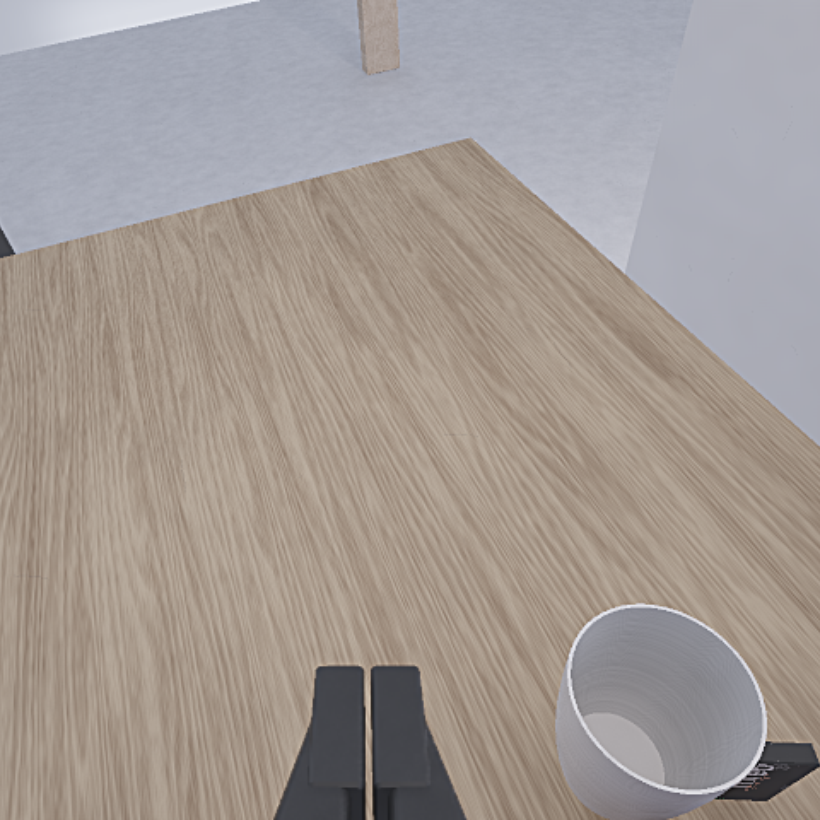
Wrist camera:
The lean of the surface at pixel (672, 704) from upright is 8°.
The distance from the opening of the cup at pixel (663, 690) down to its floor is 0.095 meters.
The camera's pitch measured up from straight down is 43°.
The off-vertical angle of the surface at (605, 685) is 9°.
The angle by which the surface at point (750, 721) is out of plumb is 1°.
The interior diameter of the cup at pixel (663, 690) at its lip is 0.065 meters.
